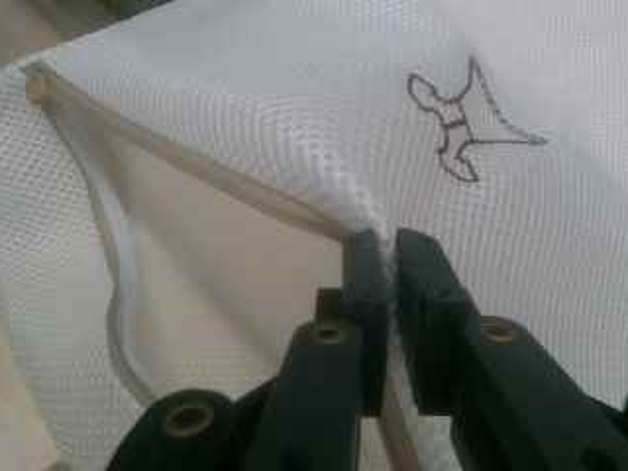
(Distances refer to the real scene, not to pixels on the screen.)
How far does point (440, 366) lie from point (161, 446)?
0.159ft

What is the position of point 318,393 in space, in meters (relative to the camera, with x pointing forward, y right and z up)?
(0.059, 0.001, -0.022)

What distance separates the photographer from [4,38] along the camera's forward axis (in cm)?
28.1

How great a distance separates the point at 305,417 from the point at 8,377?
0.217m

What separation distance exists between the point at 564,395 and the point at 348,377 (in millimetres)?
30

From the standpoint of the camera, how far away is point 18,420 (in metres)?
0.205

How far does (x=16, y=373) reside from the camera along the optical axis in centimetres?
21.3

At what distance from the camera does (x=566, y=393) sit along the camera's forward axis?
0.183 ft

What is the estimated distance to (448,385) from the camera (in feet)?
0.253

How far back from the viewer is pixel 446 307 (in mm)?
77

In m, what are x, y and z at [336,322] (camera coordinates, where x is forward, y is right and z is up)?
(0.073, 0.004, -0.015)

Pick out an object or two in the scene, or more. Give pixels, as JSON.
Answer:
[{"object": "mesh bag", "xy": [619, 197]}]

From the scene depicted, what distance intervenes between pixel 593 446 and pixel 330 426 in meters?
0.031

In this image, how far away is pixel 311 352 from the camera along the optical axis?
0.220ft

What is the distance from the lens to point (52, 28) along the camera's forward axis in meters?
0.282
